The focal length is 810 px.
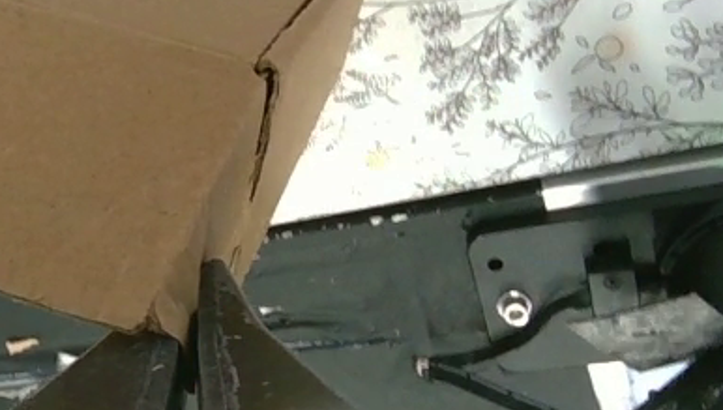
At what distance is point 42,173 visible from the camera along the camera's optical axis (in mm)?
121

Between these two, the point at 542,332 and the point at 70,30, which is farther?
the point at 542,332

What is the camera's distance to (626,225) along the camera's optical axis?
33.7cm

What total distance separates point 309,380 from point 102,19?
0.294ft

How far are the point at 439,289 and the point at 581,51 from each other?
0.115 m

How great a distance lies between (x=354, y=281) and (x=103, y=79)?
0.801 feet

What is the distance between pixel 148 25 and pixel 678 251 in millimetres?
241

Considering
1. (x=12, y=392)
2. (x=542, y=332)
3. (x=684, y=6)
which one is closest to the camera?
(x=684, y=6)

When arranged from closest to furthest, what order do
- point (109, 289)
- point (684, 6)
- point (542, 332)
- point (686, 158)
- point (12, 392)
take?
point (109, 289) < point (684, 6) < point (686, 158) < point (542, 332) < point (12, 392)

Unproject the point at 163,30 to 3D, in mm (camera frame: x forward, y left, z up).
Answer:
(150, 38, 33)

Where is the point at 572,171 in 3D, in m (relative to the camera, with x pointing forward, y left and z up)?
(0.338, -0.080, 0.014)

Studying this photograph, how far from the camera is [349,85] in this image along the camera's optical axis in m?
0.331

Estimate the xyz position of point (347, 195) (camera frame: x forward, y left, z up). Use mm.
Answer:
(354, 7, 4)

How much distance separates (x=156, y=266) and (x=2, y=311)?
34.2cm

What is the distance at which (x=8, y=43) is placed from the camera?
0.449 feet

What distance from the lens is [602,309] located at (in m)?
0.354

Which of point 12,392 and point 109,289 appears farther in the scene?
point 12,392

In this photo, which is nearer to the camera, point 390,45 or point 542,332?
point 390,45

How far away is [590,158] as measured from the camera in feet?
1.096

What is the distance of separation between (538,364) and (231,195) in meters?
0.260

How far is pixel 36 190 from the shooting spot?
0.390ft

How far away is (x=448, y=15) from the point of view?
0.314 meters

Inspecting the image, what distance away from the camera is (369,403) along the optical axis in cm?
39.4
